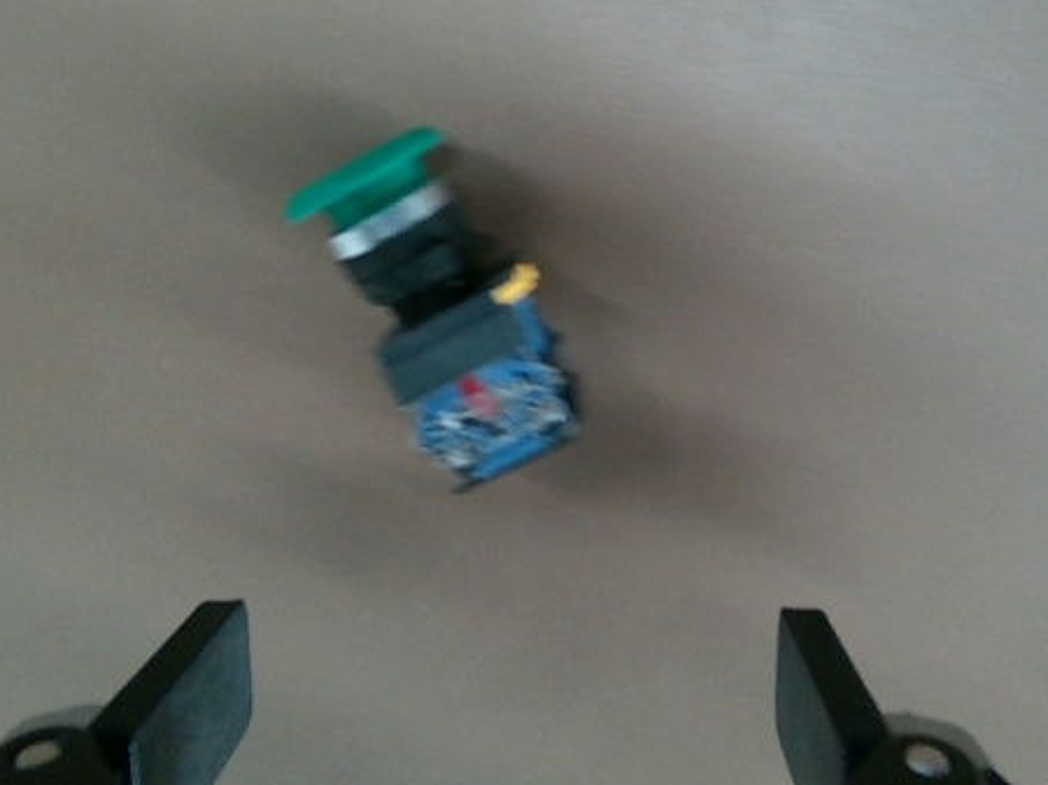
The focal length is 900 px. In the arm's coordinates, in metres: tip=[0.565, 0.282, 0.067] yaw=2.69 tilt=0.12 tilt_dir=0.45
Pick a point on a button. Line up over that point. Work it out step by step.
Button: pixel (432, 315)
Going straight down, the gripper lands at: (558, 470)
Offset right in the image ≈ -0.024 m
Offset up in the image ≈ 0.048 m
Image right, in the arm's axes = (cos(yaw), sin(yaw)) = (cos(2.69), sin(2.69)) = (-0.900, 0.436)
Image up, in the arm's axes = (-sin(yaw), cos(yaw)) = (-0.436, -0.900)
Move = offset right × image right + offset up × image up = -0.024 × (-0.900, 0.436) + 0.048 × (-0.436, -0.900) = (0.001, -0.054) m
Target = tip + move = (0.565, 0.282) + (0.001, -0.054) = (0.566, 0.228) m
Length of the move = √(0.001² + (-0.054)²) = 0.054 m
Lined up before the move (within 0.02 m)? 0.054 ≥ 0.02, so no
